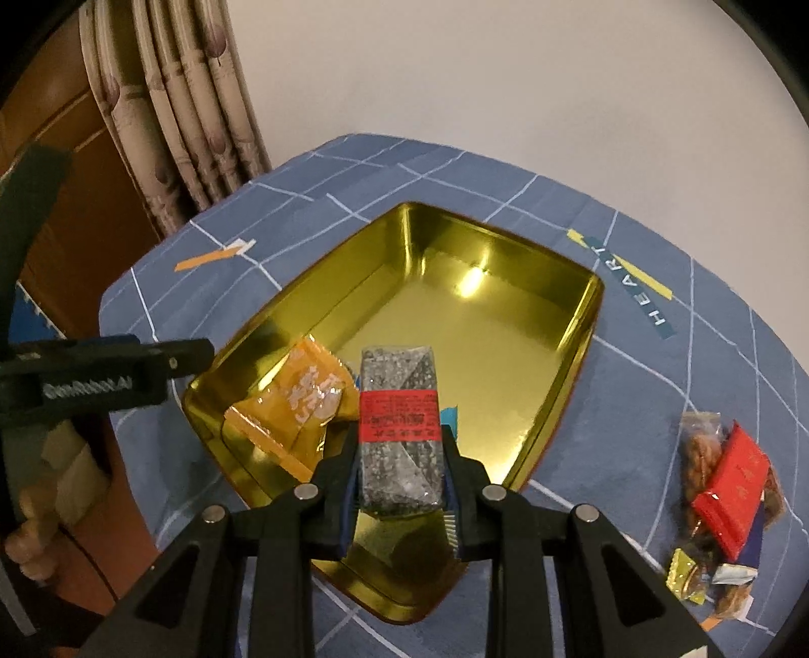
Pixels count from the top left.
[request] Check the length of the red label @ (389, 414).
[reply] 2.5 cm
[request] The gold tin @ (504, 312) and the red label @ (389, 414): distance?
1) 29.4 cm 2) 16.1 cm
[reply] 2
[request] Pick the nearer of the red label @ (389, 414) and the gold tin.
1) the red label 2) the gold tin
[reply] 1
